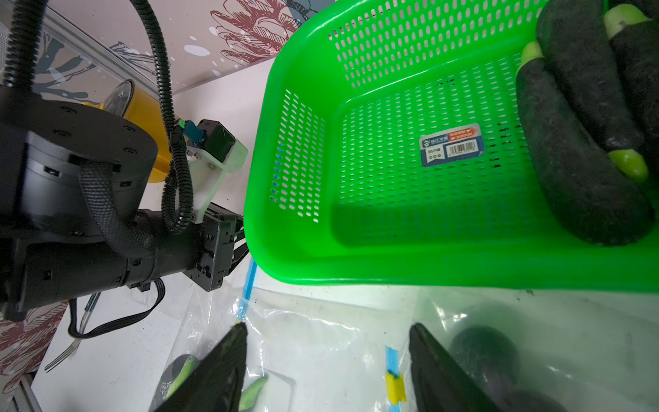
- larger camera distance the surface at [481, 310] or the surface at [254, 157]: surface at [254, 157]
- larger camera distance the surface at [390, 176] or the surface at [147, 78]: surface at [147, 78]
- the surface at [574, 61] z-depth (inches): 7
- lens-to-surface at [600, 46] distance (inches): 7
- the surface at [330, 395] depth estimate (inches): 8
